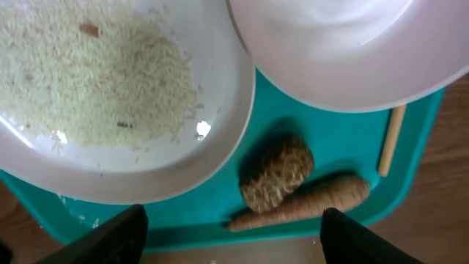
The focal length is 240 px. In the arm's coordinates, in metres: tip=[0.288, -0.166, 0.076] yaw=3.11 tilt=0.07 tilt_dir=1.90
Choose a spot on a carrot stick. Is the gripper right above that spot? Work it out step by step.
Carrot stick: at (300, 205)
Where the gripper would land: (231, 130)
Offset right in the picture ≈ 0.055 m
Offset up in the picture ≈ -0.068 m
Picture right, in the arm's axes = (cos(yaw), sin(yaw)) = (cos(3.11), sin(3.11)) = (-1.000, 0.032)
Picture up, in the arm's axes = (-sin(yaw), cos(yaw)) = (-0.032, -1.000)
Move = offset right × picture right + offset up × picture up = 0.055 × (-1.000, 0.032) + (-0.068) × (-0.032, -1.000) = (-0.053, 0.070) m
New position = tip + move = (0.288, -0.166) + (-0.053, 0.070) = (0.235, -0.096) m
Distance to move = √((-0.053)² + 0.070²) = 0.088 m
Lined up (within 0.02 m)? 0.088 ≥ 0.02, so no
